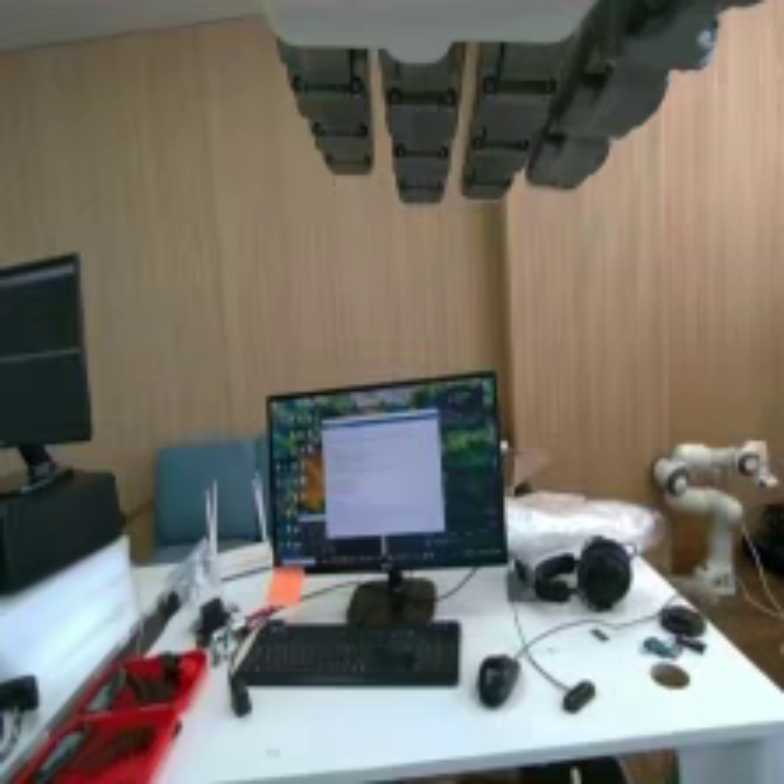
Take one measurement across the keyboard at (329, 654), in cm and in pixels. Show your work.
Actual span ≈ 42.1 cm
Edges: (250, 654), (456, 654)
Span in pixels = 456 − 250 = 206 px
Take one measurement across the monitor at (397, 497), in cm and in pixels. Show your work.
Actual span ≈ 52.1 cm
Edges: (275, 505), (502, 491)
Span in pixels = √((502 − 275)² + (505 − 491)²) = 227 px
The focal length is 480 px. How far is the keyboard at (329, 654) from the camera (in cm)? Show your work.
Distance from the camera = focal length × actual span / span in pixels = 480 × 42.1 / 206 = 98.1 cm
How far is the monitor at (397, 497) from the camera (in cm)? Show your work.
Distance from the camera = focal length × actual span / span in pixels = 480 × 52.1 / 227 = 110.2 cm
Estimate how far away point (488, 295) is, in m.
2.739
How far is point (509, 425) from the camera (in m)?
2.608
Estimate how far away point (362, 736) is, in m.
0.775
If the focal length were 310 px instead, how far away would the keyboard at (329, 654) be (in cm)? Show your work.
Distance from the camera = focal length × actual span / span in pixels = 310 × 42.1 / 206 = 63.4 cm
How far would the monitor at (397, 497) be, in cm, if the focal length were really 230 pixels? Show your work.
Distance from the camera = focal length × actual span / span in pixels = 230 × 52.1 / 227 = 52.8 cm
